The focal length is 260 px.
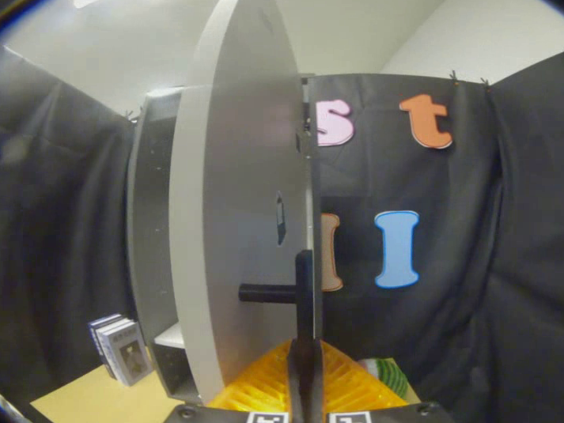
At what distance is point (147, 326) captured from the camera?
45.2cm

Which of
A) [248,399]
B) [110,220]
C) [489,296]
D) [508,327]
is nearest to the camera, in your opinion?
[248,399]

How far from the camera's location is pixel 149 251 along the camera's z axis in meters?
0.52

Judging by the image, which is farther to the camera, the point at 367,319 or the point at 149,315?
the point at 367,319

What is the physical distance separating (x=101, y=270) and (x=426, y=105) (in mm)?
1497

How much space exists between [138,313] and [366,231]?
72.4 centimetres

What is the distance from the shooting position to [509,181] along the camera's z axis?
67.8 centimetres

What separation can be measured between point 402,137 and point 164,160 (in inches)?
30.31

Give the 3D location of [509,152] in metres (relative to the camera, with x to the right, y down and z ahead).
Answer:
(0.833, -0.291, 0.672)

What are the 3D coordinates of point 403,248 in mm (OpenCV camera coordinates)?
(410, 139, 804)

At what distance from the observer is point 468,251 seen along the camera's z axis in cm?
74.6

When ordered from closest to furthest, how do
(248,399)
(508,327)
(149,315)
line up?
(248,399)
(149,315)
(508,327)

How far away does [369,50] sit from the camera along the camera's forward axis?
1521mm

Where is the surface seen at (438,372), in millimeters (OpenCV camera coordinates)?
(676, 794, 765)

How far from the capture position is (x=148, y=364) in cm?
67.7

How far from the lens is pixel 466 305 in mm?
758

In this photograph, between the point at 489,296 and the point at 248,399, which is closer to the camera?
the point at 248,399

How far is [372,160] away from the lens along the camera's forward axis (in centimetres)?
84.2

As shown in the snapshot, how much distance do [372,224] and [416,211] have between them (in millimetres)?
171

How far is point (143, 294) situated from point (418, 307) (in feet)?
2.87

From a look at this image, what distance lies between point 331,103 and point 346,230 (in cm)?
53.7

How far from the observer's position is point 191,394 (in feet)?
1.49
